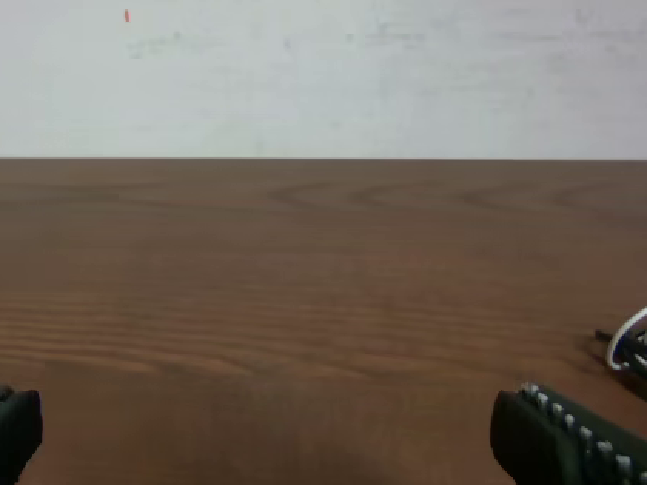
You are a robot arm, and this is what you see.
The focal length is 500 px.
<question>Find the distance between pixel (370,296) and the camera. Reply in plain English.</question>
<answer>The distance between the lens and pixel (370,296) is 15.5 in.</answer>
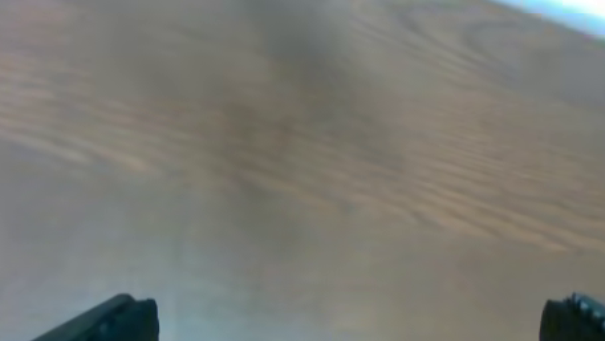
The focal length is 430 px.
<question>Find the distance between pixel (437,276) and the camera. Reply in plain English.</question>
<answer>The distance between the lens and pixel (437,276) is 16.8 in.</answer>
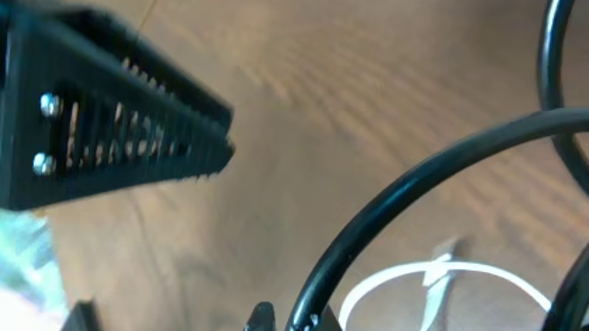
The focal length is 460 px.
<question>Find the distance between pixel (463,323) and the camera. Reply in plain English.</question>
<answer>The distance between the lens and pixel (463,323) is 11.0 in.</answer>
